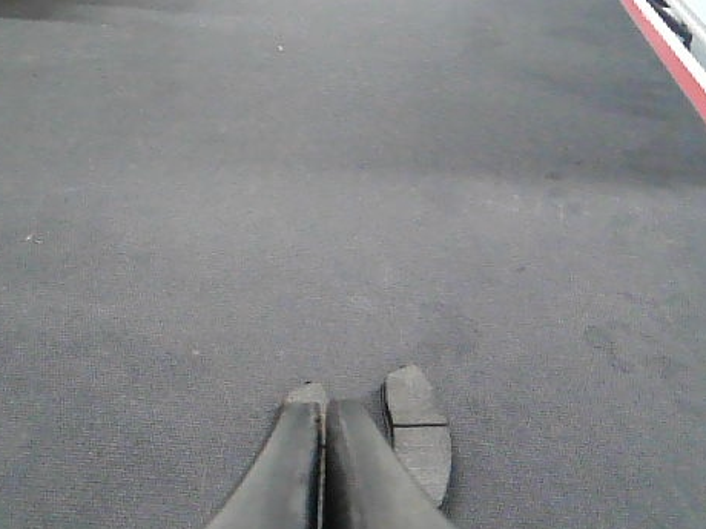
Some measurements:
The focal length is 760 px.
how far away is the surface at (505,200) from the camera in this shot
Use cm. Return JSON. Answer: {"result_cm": 66.2}
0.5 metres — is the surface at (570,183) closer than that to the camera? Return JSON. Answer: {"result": false}
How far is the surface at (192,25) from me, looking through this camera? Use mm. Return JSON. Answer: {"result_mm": 912}
